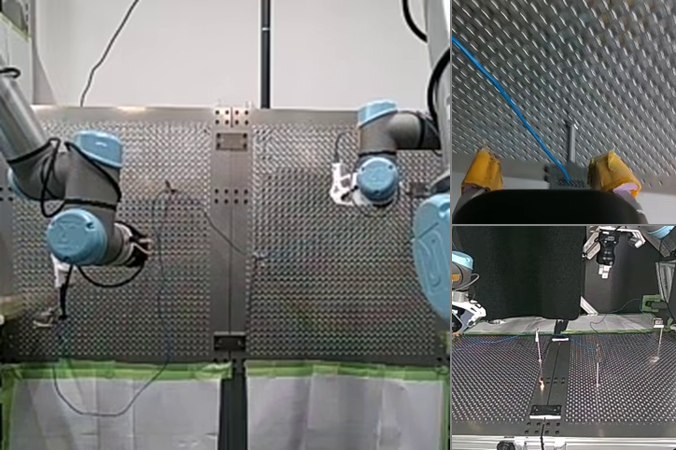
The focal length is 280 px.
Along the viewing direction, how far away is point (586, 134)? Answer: 424 mm
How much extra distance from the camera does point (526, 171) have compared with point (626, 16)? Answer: 213 mm
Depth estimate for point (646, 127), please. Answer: 405 mm
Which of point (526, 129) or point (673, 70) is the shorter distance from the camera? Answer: Point (673, 70)
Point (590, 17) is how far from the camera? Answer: 292 mm
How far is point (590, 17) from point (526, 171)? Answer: 309 mm
